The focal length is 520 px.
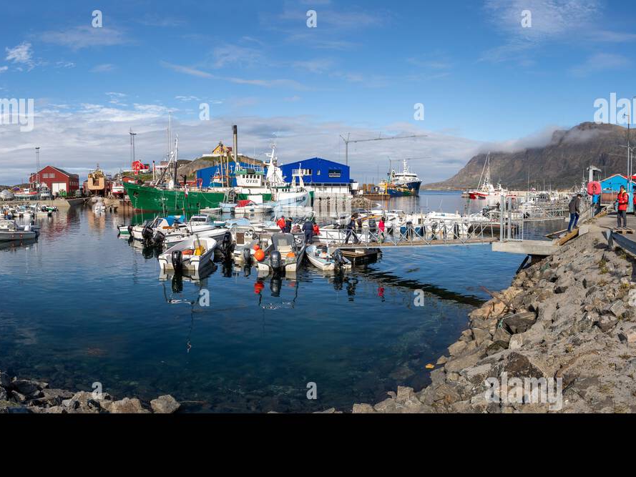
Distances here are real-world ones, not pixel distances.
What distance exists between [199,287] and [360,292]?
850 centimetres

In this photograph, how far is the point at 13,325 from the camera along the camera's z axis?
1986 centimetres

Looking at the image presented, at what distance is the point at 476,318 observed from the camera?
19.8m

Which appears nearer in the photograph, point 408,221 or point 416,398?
point 416,398

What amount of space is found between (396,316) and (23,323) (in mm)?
14930

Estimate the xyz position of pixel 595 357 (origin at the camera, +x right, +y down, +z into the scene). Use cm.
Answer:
(539, 231, 1010)

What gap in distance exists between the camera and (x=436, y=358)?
16.4 metres

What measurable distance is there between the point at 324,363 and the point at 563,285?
826cm

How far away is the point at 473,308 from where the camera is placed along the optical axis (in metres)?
23.0

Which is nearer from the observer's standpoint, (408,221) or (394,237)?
(394,237)

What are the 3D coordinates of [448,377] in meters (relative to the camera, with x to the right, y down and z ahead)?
(3.30, 3.53, 13.14)

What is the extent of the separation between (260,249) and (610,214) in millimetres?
23092

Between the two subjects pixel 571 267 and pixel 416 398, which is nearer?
pixel 416 398

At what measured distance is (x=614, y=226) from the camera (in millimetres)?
26048

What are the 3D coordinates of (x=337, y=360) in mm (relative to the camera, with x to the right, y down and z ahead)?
(600, 3793, 16132)

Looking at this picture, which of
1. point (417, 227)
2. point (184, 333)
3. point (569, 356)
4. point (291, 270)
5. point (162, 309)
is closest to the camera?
point (569, 356)

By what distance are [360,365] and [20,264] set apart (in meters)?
29.3

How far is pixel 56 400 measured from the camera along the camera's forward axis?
11.8 m

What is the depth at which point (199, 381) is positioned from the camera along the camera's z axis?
14.3 metres

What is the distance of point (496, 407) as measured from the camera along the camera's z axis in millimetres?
9613

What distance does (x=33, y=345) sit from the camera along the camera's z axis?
56.9ft

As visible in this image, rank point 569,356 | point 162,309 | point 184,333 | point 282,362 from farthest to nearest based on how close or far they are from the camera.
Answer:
point 162,309, point 184,333, point 282,362, point 569,356

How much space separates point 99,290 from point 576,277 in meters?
21.8
